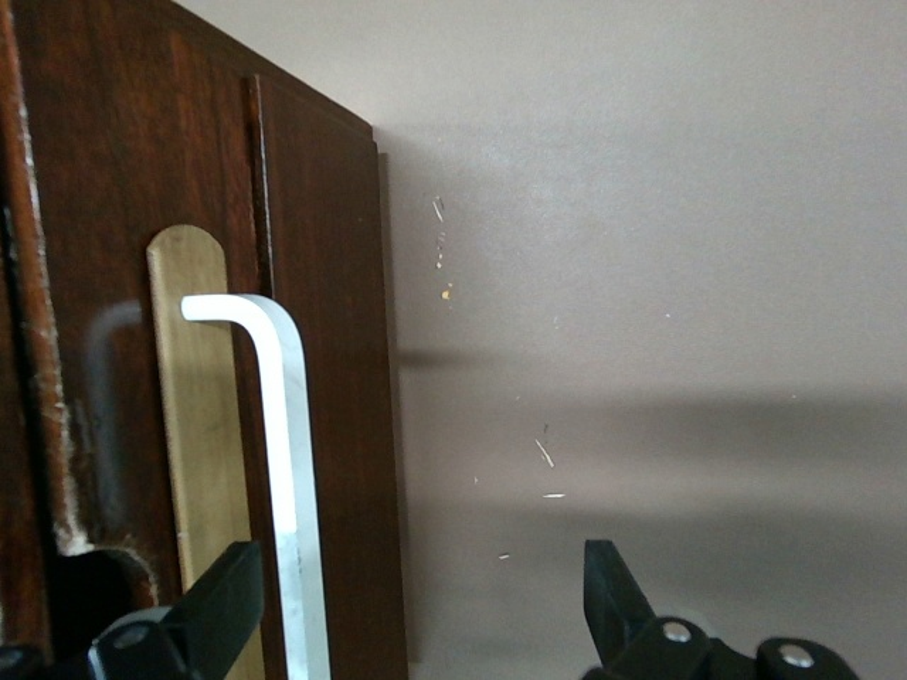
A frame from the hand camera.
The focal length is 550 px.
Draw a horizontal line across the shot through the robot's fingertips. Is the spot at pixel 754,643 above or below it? below
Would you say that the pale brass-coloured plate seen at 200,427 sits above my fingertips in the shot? yes
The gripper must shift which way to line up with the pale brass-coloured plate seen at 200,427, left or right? left
